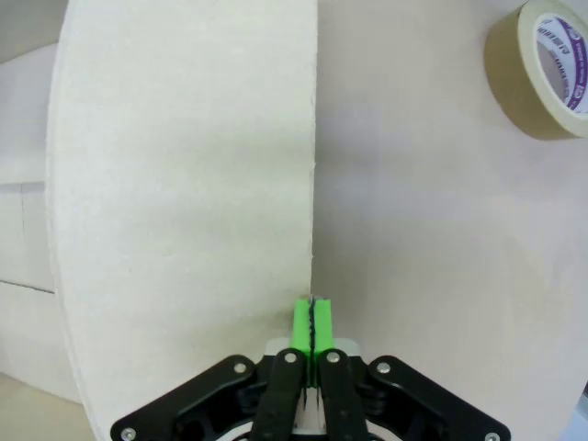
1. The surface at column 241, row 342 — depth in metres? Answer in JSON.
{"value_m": 0.138}
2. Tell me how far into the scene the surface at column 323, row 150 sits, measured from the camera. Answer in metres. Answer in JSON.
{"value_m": 0.213}
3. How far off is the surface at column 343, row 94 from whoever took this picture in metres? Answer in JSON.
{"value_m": 0.207}
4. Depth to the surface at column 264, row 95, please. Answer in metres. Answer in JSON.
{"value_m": 0.121}
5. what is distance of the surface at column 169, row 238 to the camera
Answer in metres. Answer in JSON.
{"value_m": 0.125}
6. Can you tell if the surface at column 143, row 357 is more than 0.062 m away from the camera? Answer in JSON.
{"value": true}
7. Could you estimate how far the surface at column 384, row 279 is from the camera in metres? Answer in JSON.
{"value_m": 0.225}
